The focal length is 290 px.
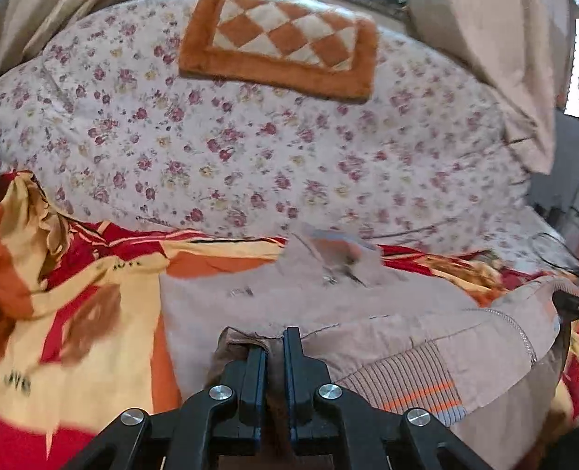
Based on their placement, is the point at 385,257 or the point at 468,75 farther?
the point at 468,75

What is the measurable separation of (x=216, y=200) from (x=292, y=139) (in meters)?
0.188

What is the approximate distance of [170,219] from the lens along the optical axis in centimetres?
47.5

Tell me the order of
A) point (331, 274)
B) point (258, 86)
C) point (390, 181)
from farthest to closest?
point (390, 181) > point (258, 86) > point (331, 274)

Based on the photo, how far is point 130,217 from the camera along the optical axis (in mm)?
458

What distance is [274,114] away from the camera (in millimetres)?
518

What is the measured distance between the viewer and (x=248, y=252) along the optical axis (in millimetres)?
479

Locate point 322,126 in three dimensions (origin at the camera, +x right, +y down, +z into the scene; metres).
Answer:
(0.068, -0.222, 0.550)

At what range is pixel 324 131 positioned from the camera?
0.554 meters

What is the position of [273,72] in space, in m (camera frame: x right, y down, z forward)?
(-0.028, -0.317, 0.489)

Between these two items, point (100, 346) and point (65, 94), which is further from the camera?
point (65, 94)

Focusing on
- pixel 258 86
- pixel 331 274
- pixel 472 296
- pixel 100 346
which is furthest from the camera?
pixel 258 86

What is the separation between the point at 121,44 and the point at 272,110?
0.354 m

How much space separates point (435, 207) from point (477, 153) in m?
0.258

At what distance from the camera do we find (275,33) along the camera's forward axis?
0.469 metres

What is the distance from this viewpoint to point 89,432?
14.6 cm

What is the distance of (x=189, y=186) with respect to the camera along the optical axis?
1.569 feet

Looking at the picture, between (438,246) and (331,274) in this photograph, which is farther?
(438,246)

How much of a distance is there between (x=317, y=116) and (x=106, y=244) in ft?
1.527

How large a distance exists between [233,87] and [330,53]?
21.1 cm

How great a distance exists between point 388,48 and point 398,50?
0.102ft

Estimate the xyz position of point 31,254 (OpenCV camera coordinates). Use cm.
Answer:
(-38.4, 1.7, 29.7)

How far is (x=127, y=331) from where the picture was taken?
10.26 inches
